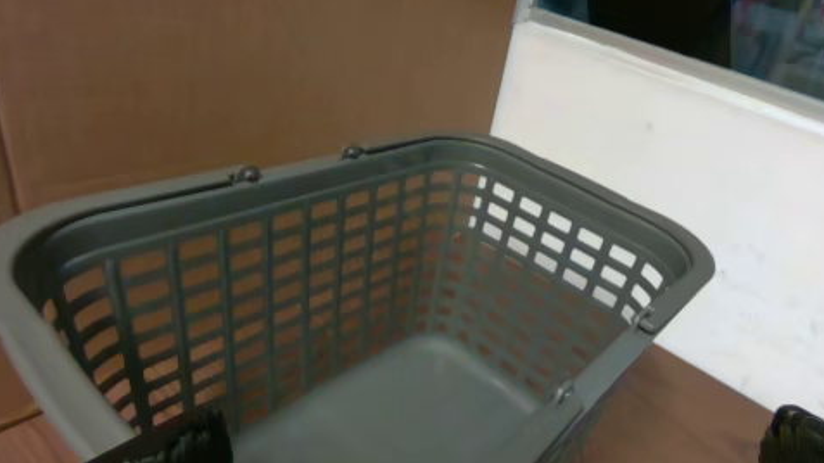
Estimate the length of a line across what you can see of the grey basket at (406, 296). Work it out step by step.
Physical size ≈ 32.6 cm
Edge pixels: (2, 341), (650, 341)
Size in pixels = 650 - 2 = 648 px
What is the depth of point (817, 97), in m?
0.640
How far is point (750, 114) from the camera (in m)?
0.661
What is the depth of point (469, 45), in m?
0.759
